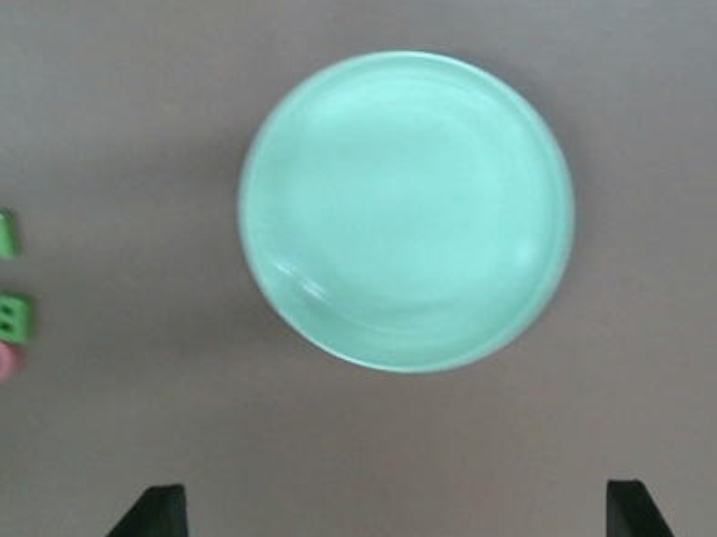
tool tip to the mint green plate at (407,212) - 29.9 cm
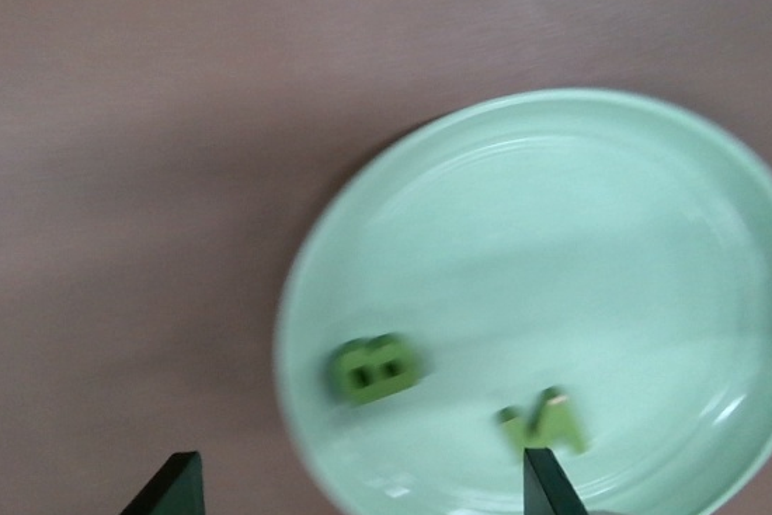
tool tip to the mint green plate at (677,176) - 14.9 cm
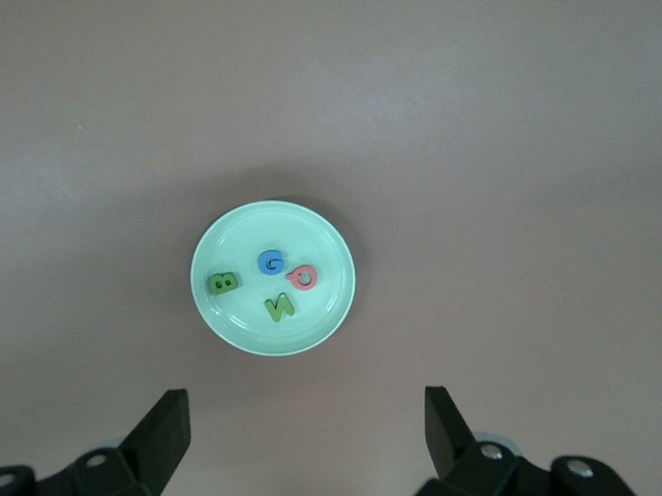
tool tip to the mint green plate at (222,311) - 37.1 cm
